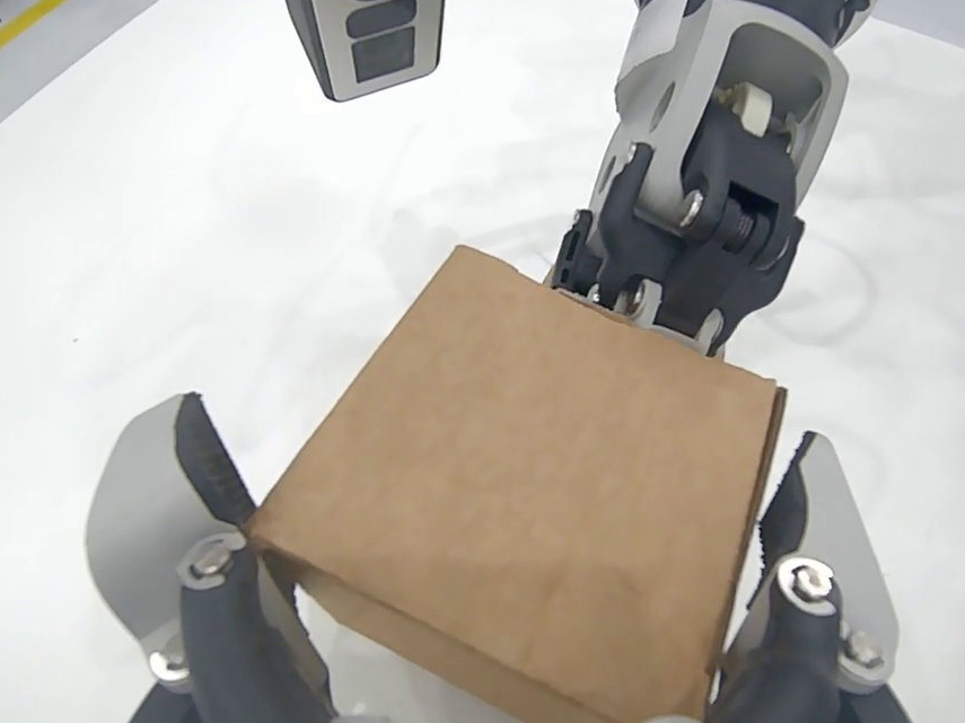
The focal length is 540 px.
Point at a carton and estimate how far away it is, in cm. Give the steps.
Pixel: (533, 507)
Opposite edges: (331, 411), (735, 592)
Size in pixels = sqrt((735 - 331)**2 + (592 - 411)**2) = 443 px
True size ~ 8.2 cm
Distance = focal length * true size / size in pixels = 540 * 8.2 / 443 = 10.0 cm
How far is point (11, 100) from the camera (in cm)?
125.7
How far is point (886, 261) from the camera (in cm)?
25.9
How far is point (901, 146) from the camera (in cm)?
30.9
